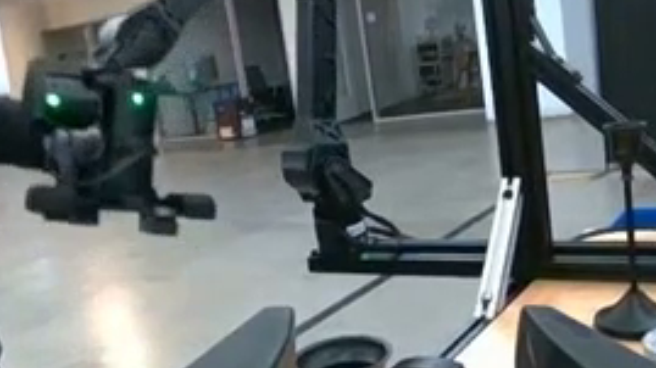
What depth does the camera see pixel 588,354 at?
A: 0.17 metres
B: 0.33 metres
C: 0.04 metres
D: 0.09 metres
D
Is pixel 237,37 nearer the camera than pixel 459,259 is?
A: No
B: Yes
A
Could you estimate how far pixel 193,123 is from the camera?
A: 8.33 metres
B: 4.68 metres
B
How far from pixel 588,354 is pixel 459,259?
A: 0.08 metres
B: 0.78 metres
C: 0.36 metres
D: 0.17 metres
B
